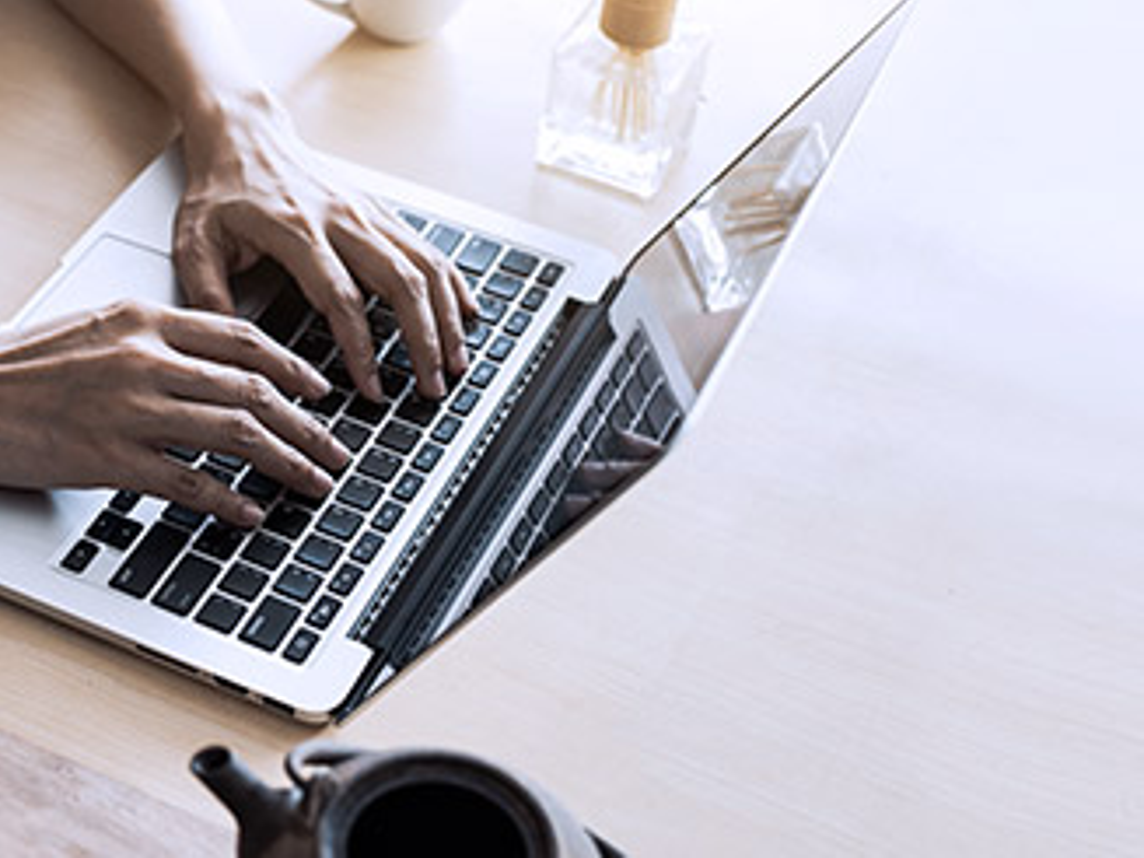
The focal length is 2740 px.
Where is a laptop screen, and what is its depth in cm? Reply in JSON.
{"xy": [736, 246], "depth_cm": 103.1}
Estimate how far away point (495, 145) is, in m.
1.203
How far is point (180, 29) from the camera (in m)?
1.206
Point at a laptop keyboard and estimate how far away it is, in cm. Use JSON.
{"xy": [365, 495], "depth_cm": 104.2}
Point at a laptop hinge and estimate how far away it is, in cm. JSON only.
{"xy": [484, 495], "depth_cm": 104.1}
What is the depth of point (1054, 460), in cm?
107.4
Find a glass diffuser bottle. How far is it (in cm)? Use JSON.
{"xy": [627, 75], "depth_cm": 117.0}
